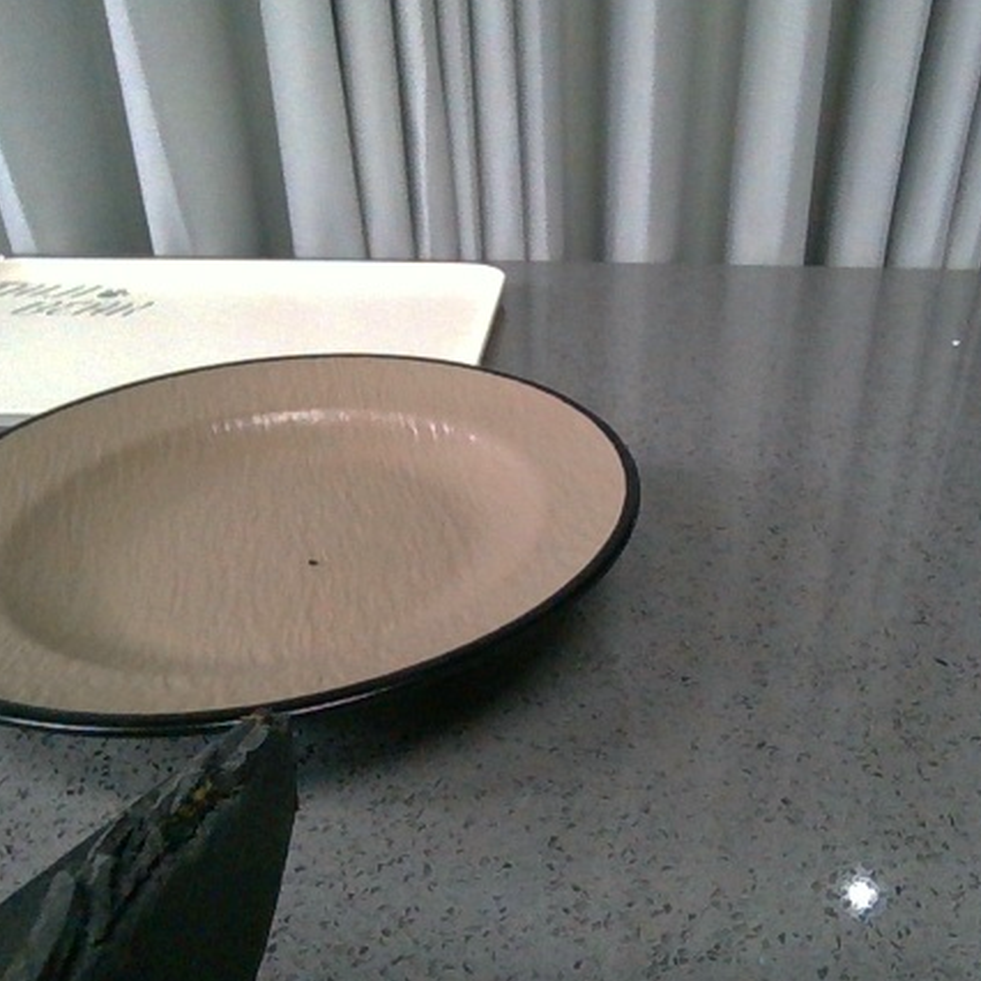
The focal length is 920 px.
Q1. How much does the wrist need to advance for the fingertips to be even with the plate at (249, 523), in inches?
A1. The fingertips would draw even with the plate at (249, 523) after a forward move of 7.8 inches.

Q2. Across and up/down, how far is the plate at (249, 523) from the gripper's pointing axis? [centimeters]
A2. To center the plate at (249, 523) on the tool axis, the gripper moves 12.0 centimeters to the left and 8.5 centimeters down.

